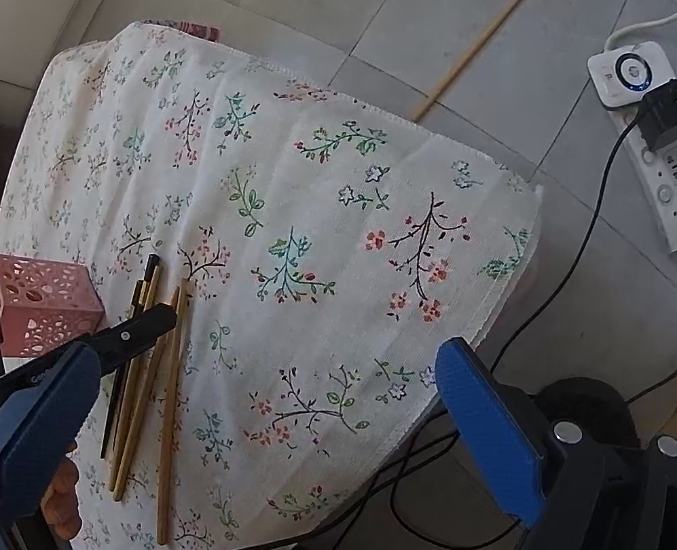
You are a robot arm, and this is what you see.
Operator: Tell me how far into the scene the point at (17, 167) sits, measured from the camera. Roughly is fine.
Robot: Somewhere near 48 cm.
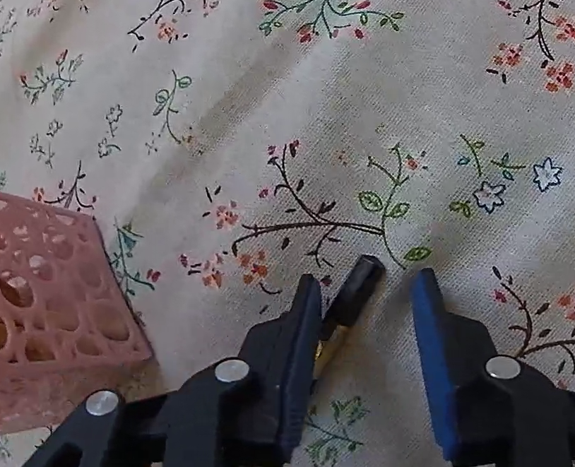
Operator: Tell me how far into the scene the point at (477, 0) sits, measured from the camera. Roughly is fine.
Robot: Somewhere near 12 cm.
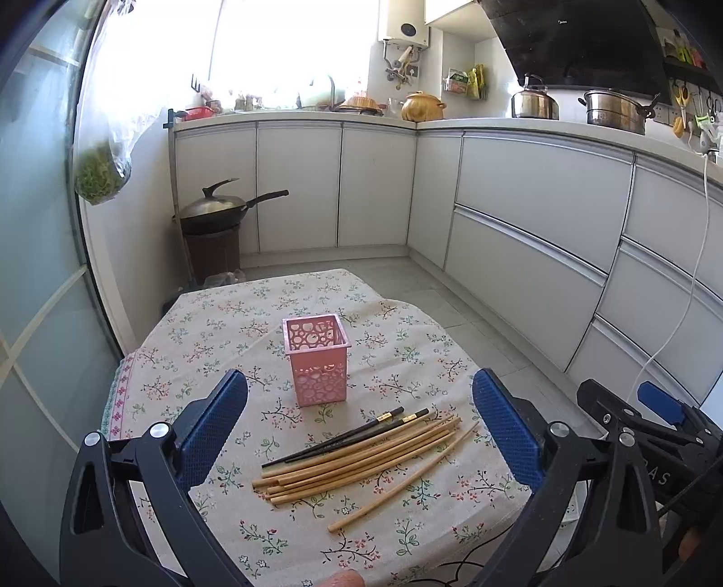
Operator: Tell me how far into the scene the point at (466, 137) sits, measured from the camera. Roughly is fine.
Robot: Somewhere near 94 cm.
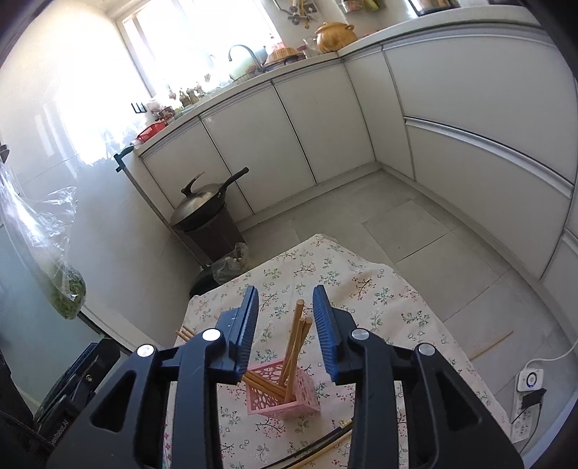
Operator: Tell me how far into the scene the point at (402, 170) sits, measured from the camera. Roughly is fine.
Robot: Somewhere near 98 cm.
